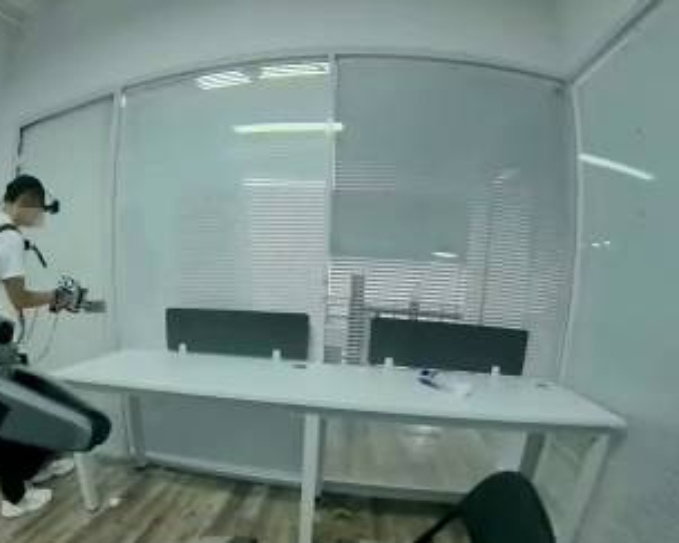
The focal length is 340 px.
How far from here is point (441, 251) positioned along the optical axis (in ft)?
5.490

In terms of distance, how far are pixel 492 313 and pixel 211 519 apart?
68.48 inches

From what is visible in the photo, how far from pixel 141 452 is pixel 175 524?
69.2cm

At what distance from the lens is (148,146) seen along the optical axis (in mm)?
1807

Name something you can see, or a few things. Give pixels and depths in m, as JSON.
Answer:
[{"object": "chair", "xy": [503, 526], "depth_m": 0.479}]

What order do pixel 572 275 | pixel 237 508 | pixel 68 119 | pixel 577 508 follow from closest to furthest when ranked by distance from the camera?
pixel 577 508, pixel 237 508, pixel 572 275, pixel 68 119

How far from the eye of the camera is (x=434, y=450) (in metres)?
1.646

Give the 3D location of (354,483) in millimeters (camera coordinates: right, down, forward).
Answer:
(112, 1155, 1613)

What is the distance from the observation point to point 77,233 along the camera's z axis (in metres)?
1.800

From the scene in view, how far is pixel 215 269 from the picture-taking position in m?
1.728

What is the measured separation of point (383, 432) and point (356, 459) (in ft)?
0.720

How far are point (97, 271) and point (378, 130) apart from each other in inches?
69.52

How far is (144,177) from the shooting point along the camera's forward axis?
179.4 centimetres

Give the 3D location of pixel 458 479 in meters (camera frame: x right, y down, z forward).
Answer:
(0.722, 1.122, 1.628)

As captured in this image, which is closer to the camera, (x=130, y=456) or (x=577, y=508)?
(x=577, y=508)

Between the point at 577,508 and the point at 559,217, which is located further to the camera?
the point at 559,217

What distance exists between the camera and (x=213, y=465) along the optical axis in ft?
5.408

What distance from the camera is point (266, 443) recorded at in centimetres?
165.6
